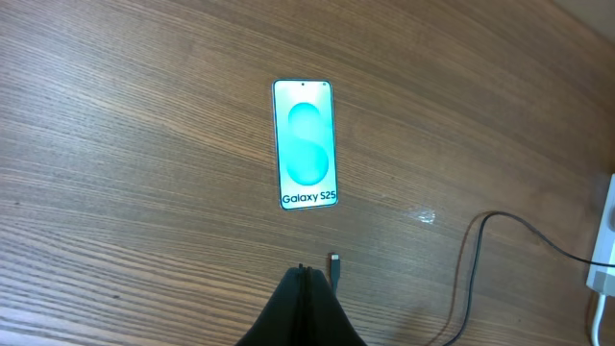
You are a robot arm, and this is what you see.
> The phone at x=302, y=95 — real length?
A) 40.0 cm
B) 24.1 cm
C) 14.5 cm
C
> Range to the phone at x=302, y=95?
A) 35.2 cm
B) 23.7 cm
A
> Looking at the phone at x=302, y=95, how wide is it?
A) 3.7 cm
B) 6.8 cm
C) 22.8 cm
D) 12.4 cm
B
